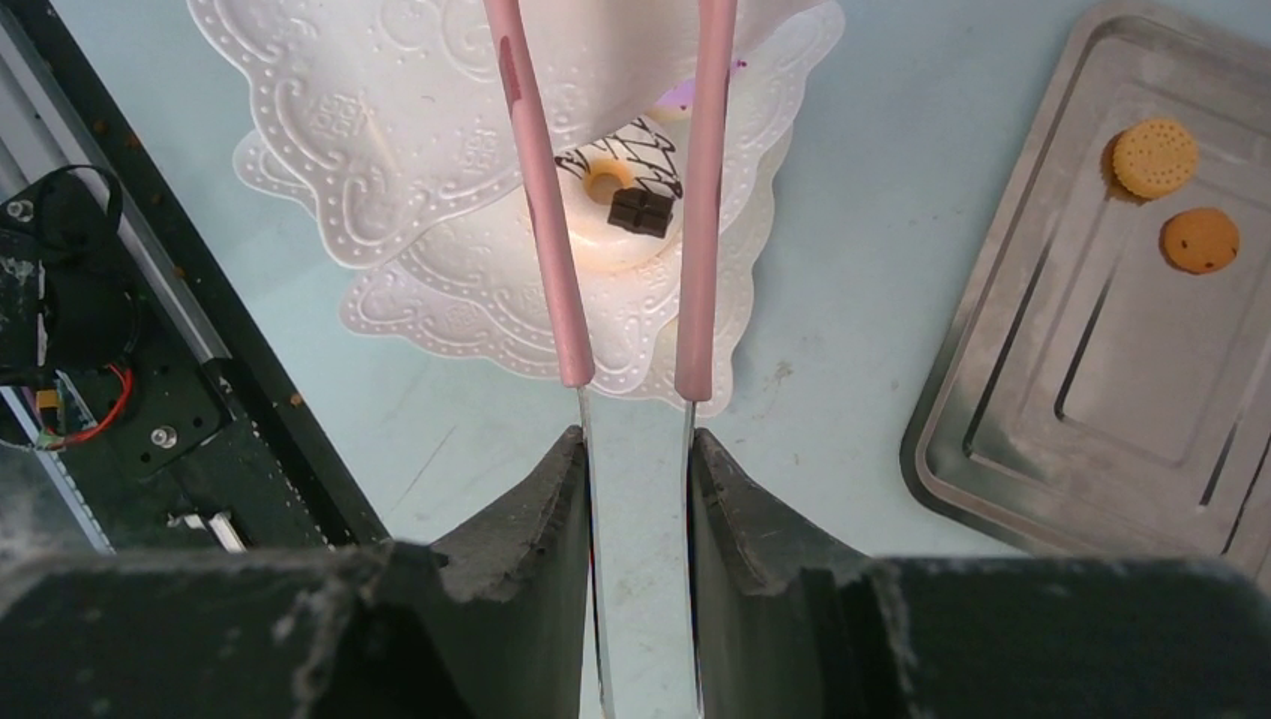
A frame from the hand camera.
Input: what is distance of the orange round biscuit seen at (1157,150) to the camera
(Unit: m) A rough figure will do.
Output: About 0.40 meters.
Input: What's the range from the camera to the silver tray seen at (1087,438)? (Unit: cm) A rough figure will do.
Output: About 40 centimeters.
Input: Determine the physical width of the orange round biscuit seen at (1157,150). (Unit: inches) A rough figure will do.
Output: About 2 inches.
